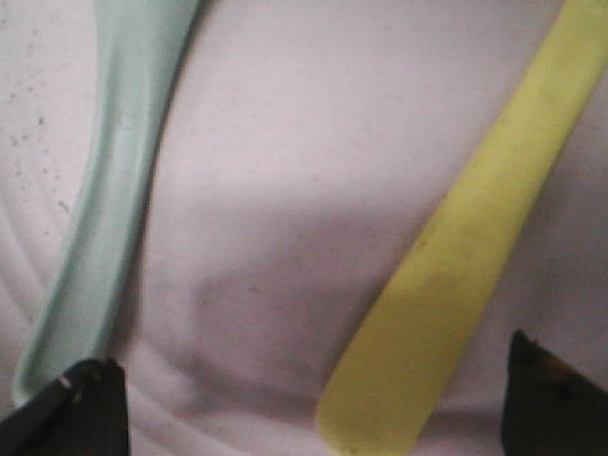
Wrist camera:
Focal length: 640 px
1. If you stretched a string from the spot at (537,110) straight to the spot at (412,330), how long would it be? Measure in metres. Round it. Digits only.
0.05
2. What's the range from the camera to the spot at (537,110)? Measure in metres. Round it. Digits only.
0.12
3. what depth is the spot at (302,50) at
Measure in metres. Round it. Digits only.
0.13
4. Where along the depth axis is the spot at (21,45), counting from the camera? Measure in metres. Round it. Digits only.
0.14
